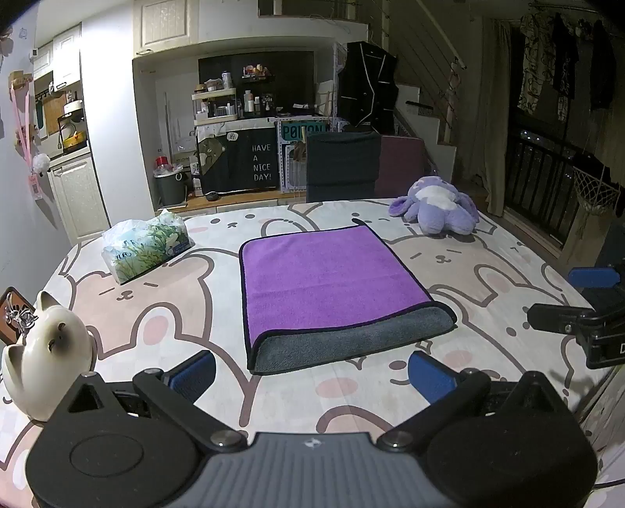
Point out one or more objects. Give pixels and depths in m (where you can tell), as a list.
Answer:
- tissue pack (144, 246): 0.492 m
- bunny-print cloth (156, 312): 0.430 m
- dark chair (343, 164): 1.329 m
- purple towel (328, 273): 0.510 m
- white cat figurine (50, 351)
- purple plush toy (437, 207): 0.621 m

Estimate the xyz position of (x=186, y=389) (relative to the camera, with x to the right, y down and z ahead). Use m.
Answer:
(-0.053, 0.044, 0.110)

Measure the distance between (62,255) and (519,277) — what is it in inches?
60.79

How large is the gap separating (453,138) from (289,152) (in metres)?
1.582

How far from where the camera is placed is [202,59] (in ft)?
5.661

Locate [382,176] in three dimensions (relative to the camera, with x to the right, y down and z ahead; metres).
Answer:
(0.513, -0.796, 1.987)

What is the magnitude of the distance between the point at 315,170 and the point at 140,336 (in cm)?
114.0

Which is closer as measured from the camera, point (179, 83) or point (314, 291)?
point (314, 291)

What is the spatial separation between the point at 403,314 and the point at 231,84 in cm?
214.3

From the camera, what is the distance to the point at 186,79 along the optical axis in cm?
180.6

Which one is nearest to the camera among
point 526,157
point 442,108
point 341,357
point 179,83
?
point 341,357

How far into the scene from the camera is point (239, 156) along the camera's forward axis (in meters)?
2.039

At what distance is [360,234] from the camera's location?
2.050 feet

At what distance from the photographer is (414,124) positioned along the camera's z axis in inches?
79.90

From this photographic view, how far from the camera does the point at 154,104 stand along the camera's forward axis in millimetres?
1810

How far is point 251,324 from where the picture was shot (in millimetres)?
409

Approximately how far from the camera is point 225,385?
1.089 ft

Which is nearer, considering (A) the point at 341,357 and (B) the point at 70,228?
(A) the point at 341,357
